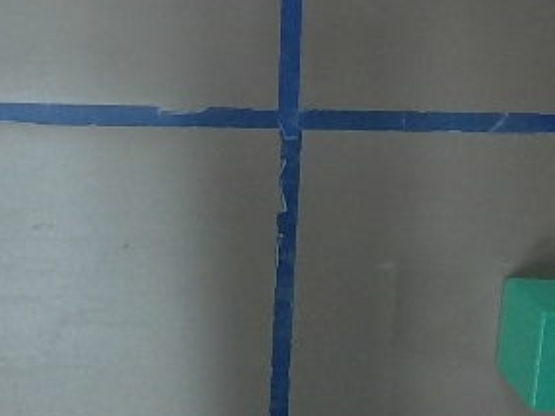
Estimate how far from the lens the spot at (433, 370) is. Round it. Estimated at 48 centimeters.
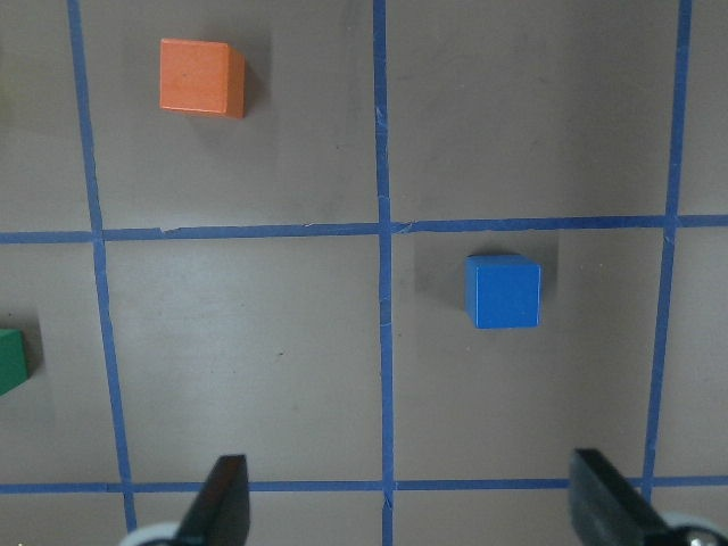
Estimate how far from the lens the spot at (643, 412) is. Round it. Estimated at 47 centimeters.
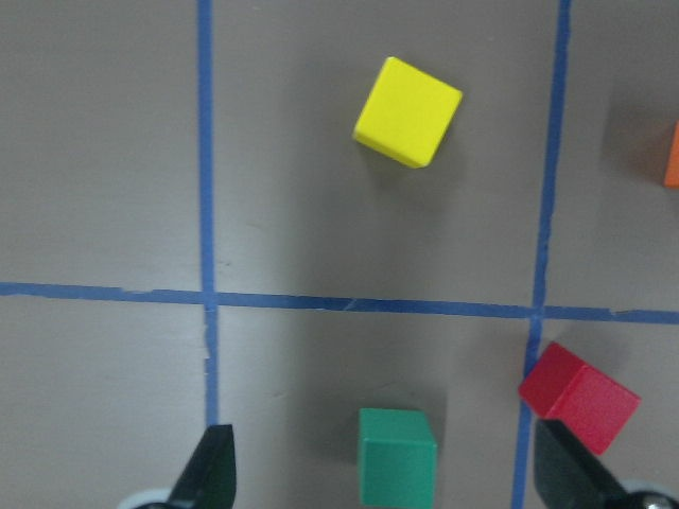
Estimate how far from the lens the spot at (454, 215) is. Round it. Estimated at 39 centimeters.
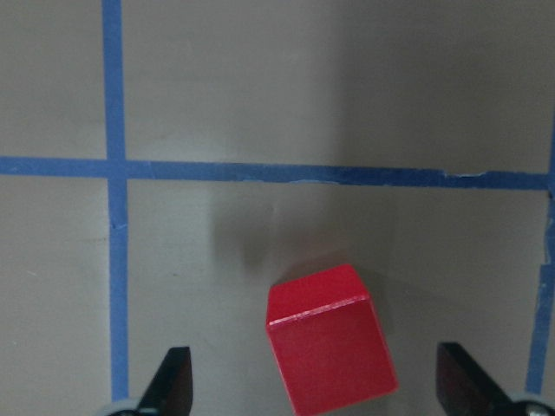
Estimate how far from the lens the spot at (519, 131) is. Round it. Estimated at 20 centimeters.
